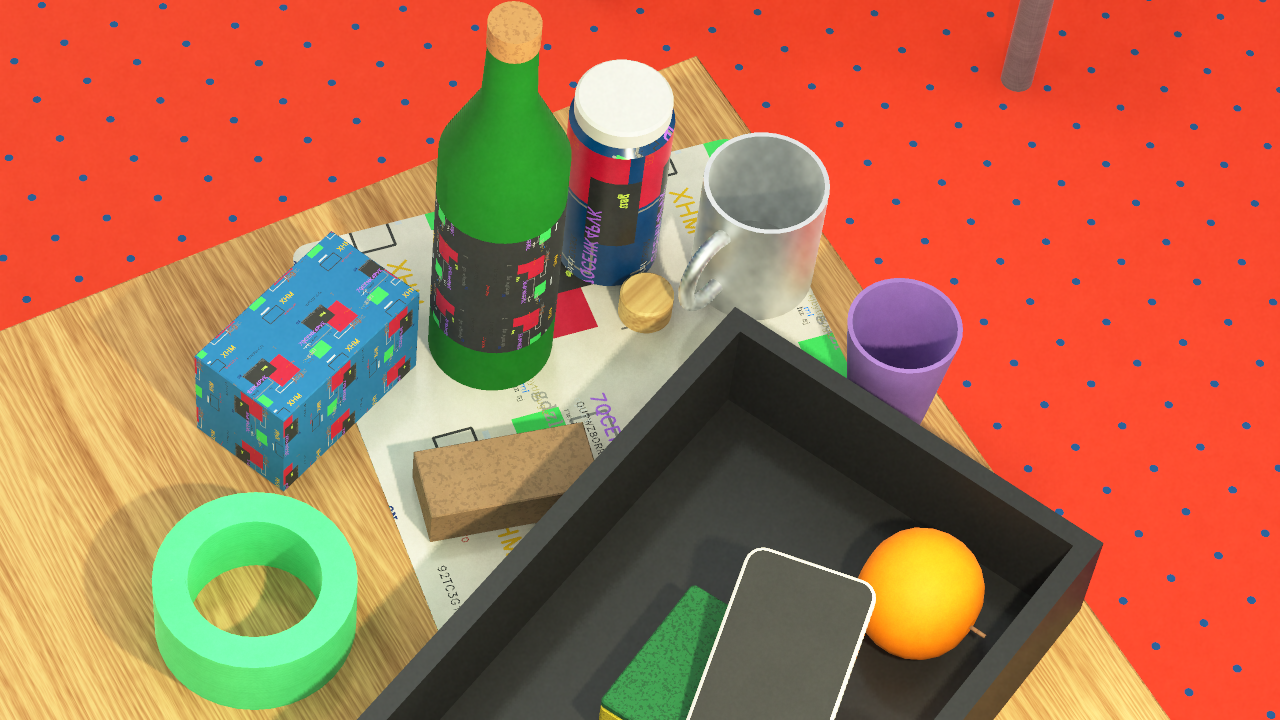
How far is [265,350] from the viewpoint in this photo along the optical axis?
2107 mm

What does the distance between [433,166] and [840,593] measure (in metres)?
0.433

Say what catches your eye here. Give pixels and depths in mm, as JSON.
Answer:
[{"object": "cylinder", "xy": [645, 302], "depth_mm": 2216}, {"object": "mug", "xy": [759, 200], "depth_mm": 2261}]

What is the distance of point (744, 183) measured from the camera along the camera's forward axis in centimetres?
224.6

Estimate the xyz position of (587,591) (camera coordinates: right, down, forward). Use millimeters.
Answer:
(-31, 135, 2118)

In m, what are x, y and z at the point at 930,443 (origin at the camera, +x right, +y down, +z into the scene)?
(0.168, 0.048, 2.109)

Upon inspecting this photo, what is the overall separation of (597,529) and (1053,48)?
3.941 feet

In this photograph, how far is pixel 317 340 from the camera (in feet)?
6.935

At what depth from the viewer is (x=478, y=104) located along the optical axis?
2022 mm

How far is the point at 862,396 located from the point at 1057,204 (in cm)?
101.0

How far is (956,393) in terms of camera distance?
9.768 ft

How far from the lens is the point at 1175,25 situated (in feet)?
10.565

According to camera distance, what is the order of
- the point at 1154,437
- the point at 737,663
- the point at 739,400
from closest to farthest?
the point at 737,663
the point at 739,400
the point at 1154,437

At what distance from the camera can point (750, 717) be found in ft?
6.612

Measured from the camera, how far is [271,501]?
2.084 metres

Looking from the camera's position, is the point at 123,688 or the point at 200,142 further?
the point at 200,142

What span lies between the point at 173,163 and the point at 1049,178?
74.4cm
